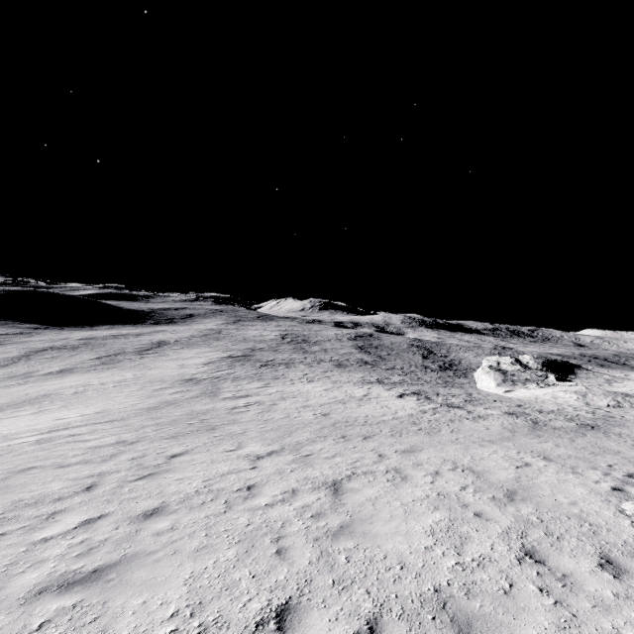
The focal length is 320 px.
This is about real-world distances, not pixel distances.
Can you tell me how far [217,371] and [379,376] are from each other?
71.6 ft

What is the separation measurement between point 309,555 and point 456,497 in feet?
13.0

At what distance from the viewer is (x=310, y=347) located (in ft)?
232

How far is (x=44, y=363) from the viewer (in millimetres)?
48188

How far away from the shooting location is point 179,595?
4.41 metres

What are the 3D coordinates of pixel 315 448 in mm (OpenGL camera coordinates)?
(-53, -4684, -11312)

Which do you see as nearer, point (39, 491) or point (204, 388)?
point (39, 491)

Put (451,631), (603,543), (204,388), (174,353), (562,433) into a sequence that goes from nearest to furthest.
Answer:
(451,631), (603,543), (562,433), (204,388), (174,353)

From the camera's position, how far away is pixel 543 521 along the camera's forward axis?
6.27 meters

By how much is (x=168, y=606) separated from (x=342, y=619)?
2299 mm

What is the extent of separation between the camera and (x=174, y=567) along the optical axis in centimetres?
502

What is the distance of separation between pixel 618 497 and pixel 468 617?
6.01 m

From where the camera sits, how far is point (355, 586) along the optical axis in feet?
14.9

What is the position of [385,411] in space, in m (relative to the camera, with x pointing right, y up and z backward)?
(4.09, -5.62, -18.84)

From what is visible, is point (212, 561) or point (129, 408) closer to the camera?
point (212, 561)

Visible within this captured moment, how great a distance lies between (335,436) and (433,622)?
915cm

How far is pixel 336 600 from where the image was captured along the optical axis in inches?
169

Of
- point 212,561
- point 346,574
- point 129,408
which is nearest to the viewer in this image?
point 346,574

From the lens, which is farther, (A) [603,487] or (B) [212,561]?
(A) [603,487]

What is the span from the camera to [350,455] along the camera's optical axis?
10.5 metres

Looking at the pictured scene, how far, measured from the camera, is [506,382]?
130 feet

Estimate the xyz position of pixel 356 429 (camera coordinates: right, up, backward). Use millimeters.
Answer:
(1755, -5043, -14219)

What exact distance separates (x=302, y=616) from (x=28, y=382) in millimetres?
47600
